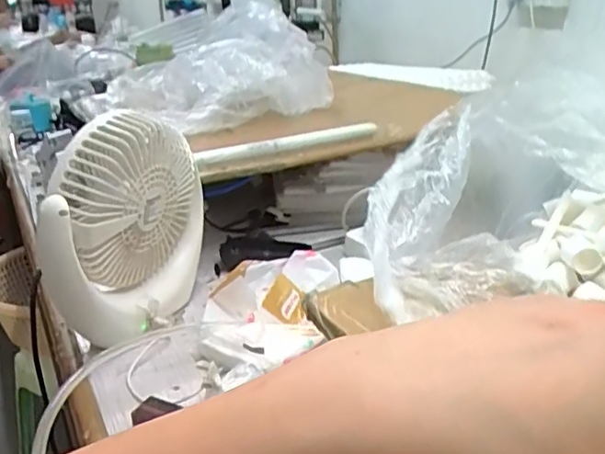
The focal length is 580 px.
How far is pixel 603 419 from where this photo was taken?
0.498 ft

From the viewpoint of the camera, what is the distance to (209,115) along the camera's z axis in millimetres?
851

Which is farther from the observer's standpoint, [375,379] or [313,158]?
[313,158]

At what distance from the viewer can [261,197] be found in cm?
100.1

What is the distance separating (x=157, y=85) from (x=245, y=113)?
0.247 meters

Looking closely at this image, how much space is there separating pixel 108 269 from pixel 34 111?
931mm

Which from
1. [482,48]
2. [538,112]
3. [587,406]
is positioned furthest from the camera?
[482,48]

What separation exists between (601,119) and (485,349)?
294mm

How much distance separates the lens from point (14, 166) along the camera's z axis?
1156mm

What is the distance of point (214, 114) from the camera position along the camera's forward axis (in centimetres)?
85.7

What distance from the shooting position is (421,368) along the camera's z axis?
0.158 m

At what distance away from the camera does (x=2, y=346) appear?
1891mm

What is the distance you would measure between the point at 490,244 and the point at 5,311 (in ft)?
2.768

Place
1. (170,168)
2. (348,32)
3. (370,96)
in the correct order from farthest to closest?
1. (348,32)
2. (370,96)
3. (170,168)

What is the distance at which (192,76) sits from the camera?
0.921 meters

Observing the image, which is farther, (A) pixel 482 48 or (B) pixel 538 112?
(A) pixel 482 48

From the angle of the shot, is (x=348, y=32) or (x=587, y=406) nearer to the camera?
(x=587, y=406)

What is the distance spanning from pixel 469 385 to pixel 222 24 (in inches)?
39.38

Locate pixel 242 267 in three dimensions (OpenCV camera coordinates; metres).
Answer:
(-0.059, 0.040, 0.572)

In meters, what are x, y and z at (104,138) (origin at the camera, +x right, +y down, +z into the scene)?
(-0.171, -0.077, 0.499)

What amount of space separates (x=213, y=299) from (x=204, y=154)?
20.6 cm

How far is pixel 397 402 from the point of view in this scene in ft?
0.502

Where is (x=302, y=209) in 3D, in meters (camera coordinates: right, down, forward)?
(-0.001, -0.027, 0.876)
